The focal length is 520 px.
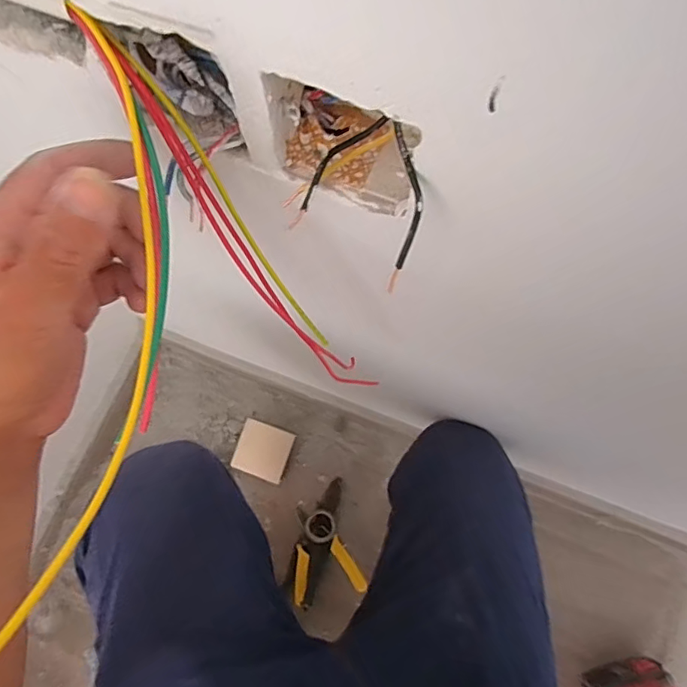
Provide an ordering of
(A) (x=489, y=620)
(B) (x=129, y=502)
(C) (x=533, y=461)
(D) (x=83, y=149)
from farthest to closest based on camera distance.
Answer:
(C) (x=533, y=461) → (A) (x=489, y=620) → (B) (x=129, y=502) → (D) (x=83, y=149)

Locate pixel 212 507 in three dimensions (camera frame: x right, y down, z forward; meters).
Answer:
(-0.114, 0.143, 0.448)

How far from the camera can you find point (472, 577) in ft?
1.635

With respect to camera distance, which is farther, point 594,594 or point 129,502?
point 594,594

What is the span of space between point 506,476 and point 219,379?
502 mm

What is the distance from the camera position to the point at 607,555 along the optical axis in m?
0.788

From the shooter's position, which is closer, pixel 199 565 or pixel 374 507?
pixel 199 565

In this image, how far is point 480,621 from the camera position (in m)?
0.472

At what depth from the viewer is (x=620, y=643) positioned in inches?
29.94

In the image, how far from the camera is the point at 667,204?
481 mm

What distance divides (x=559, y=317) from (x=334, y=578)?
0.494 meters

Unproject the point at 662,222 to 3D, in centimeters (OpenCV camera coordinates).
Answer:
(30.4, -11.6, 49.1)

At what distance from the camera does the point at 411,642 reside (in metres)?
0.496

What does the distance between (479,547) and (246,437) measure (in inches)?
16.53

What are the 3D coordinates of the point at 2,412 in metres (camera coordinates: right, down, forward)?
(-0.135, 0.027, 0.204)

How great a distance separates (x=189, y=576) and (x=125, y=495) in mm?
83

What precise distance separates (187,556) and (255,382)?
47.4cm

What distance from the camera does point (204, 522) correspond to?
437 mm

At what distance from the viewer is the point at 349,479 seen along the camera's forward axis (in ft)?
2.752

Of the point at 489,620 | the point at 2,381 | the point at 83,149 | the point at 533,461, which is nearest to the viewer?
the point at 2,381

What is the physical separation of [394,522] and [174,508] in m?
0.258

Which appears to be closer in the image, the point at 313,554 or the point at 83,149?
the point at 83,149

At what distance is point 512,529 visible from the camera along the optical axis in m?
0.557
